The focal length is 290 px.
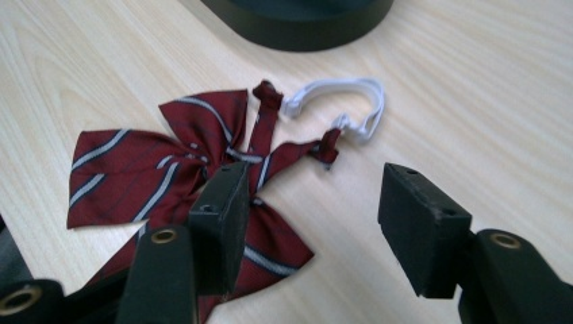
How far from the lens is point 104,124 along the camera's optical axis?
201 mm

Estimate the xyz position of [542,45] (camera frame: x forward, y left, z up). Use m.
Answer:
(0.210, -0.185, 0.084)

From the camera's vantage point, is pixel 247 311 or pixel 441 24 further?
pixel 441 24

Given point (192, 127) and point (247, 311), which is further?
point (192, 127)

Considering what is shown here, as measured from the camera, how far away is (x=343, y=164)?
7.18 inches

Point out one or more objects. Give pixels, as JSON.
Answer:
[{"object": "striped bow tie", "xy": [196, 162]}]

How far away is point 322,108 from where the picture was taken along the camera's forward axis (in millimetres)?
198

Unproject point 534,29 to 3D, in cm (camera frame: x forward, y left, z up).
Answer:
(21.6, -18.4, 9.8)

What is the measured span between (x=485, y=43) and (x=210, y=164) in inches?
8.39

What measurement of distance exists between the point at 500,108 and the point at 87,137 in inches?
10.65

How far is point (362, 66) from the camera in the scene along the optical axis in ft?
0.69

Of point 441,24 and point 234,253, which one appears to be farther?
point 441,24

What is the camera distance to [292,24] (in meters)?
0.19

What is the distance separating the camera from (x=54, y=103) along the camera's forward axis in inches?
8.25

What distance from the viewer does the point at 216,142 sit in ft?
0.57

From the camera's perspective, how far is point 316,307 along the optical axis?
0.503 feet

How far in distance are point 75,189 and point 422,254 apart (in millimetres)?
192
